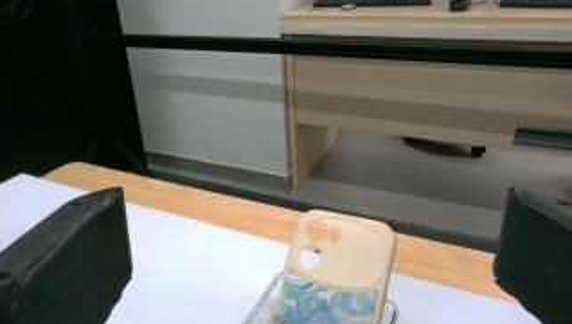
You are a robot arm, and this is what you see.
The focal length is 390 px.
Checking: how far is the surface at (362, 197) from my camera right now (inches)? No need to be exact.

67 in

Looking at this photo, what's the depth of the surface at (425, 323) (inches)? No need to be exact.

14 in

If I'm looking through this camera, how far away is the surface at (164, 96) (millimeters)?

1809 mm

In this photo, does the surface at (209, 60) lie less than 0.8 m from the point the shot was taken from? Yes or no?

No

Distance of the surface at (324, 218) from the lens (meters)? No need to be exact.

0.32 m

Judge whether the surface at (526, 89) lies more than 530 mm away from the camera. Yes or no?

Yes

